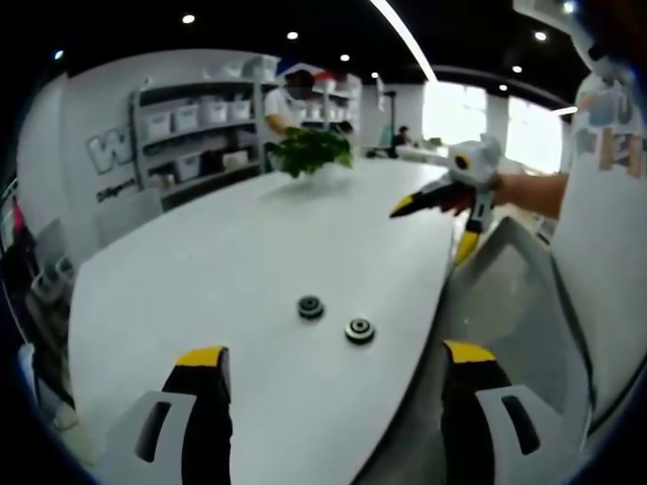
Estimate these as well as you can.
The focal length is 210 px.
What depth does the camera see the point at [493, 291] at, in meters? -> Depth: 0.259 meters.
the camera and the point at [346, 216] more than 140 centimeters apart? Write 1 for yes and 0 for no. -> 0
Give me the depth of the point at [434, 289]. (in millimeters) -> Somewhere near 379 millimeters.
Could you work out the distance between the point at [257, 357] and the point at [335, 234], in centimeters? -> Around 38.1 centimeters.
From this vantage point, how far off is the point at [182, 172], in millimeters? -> That's 1768 millimeters.
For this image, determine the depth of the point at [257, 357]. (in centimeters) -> It's about 27.2 centimeters away.
